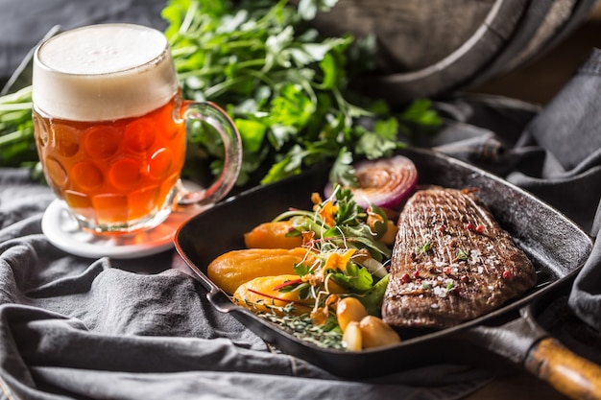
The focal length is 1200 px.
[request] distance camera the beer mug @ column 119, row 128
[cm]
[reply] 82.3 cm
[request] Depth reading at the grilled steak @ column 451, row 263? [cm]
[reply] 77.1 cm
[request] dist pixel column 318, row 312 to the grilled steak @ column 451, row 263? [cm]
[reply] 9.2 cm
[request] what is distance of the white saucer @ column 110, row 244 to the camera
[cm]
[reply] 86.3 cm
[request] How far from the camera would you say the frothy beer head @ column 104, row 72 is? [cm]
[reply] 81.3 cm
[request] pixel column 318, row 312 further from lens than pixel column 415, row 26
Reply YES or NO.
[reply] NO
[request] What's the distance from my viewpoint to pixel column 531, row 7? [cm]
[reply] 95.9 cm
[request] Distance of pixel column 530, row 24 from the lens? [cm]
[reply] 96.5 cm
